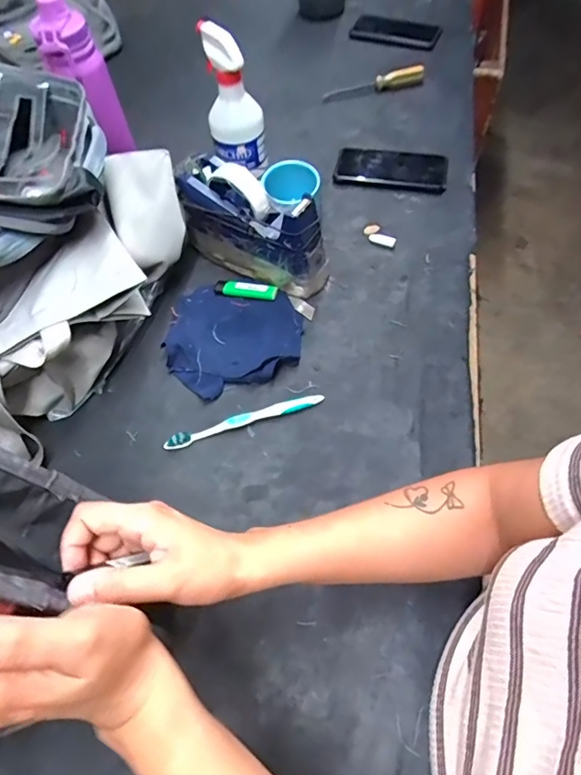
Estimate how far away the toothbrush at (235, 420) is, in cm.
52.5
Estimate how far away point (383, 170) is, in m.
0.716
